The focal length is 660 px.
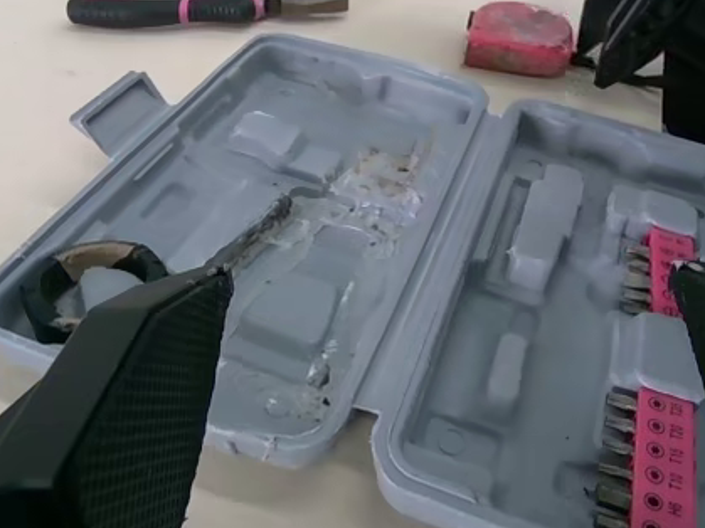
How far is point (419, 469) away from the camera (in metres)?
0.17

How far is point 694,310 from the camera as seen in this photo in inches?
3.70

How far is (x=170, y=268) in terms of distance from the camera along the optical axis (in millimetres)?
222

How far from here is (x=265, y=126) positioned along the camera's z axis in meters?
0.28

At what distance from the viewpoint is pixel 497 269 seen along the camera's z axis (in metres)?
0.23

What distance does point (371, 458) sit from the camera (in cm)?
19.3

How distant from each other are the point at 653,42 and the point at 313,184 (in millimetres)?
194

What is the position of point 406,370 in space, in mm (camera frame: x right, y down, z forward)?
(15, 31, 193)

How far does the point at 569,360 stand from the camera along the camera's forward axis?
0.21 metres

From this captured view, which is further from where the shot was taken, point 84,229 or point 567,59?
point 567,59

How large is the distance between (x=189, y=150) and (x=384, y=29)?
164 millimetres

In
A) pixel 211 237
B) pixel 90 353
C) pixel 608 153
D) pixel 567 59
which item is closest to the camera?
pixel 90 353

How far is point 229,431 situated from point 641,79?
0.974ft

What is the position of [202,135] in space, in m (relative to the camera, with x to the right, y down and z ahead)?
(-0.064, -0.055, 0.284)

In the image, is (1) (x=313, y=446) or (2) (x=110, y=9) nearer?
(1) (x=313, y=446)

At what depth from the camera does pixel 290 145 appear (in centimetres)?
27.1

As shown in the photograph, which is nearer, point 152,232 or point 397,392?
point 397,392

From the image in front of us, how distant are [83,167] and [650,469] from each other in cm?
24.2

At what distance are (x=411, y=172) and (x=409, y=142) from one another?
0.02m

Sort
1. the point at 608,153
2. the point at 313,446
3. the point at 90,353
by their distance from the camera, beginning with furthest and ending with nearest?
the point at 608,153, the point at 313,446, the point at 90,353

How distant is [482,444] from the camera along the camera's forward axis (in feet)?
0.61

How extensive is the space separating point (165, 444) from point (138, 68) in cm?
30.2

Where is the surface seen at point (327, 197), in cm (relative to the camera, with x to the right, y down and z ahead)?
(-1.0, -2.6, 26.3)
